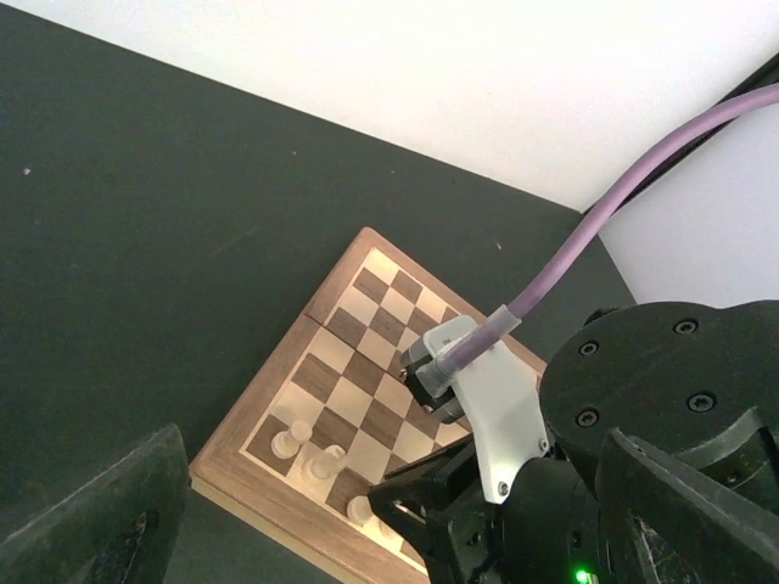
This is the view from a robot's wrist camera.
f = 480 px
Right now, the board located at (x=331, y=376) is twenty-six centimetres from the gripper tips.
